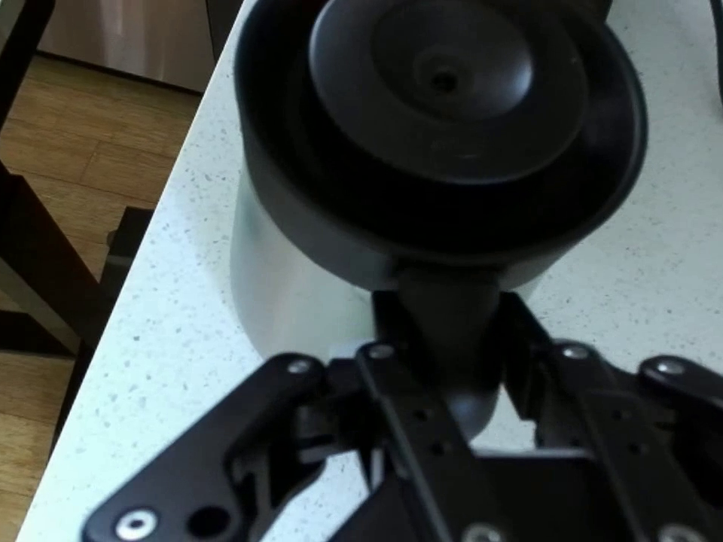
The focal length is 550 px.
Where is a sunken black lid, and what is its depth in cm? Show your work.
Location: (443, 114)
Opposite edges: (244, 144), (644, 144)
Size in the image = 644 - 244 = 400 px
True size ≈ 11.1 cm
Depth = focal length * true size / size in the image = 550 * 11.1 / 400 = 15.3 cm
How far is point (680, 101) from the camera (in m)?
0.421
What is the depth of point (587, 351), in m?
0.129
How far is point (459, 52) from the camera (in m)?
0.156
